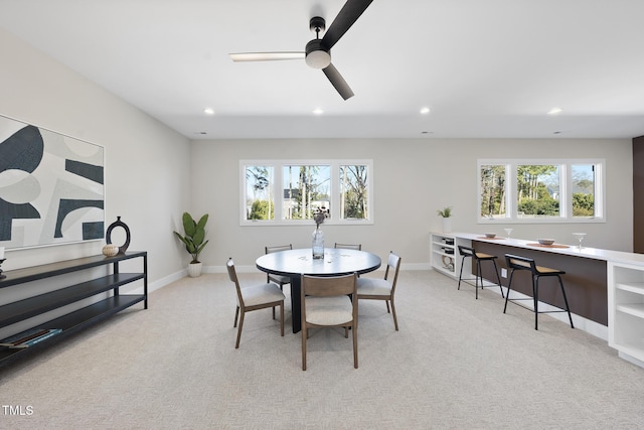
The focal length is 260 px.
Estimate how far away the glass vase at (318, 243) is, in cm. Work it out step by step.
Edges: (318, 228), (318, 259)
Actual size: about 36.8 cm
Size in pixels = 259 - 228 = 31 px
Depth = focal length * actual size / size in pixels = 260 * 36.8 / 31 = 308.6 cm
